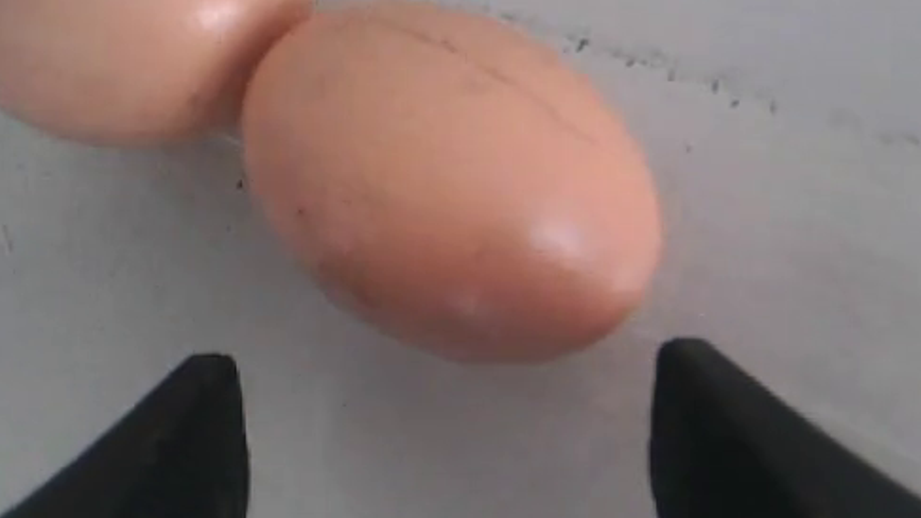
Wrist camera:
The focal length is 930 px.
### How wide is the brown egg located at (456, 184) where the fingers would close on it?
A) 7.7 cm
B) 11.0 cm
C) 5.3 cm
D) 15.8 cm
C

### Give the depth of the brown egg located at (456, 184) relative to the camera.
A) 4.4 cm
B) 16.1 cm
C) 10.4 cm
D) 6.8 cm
C

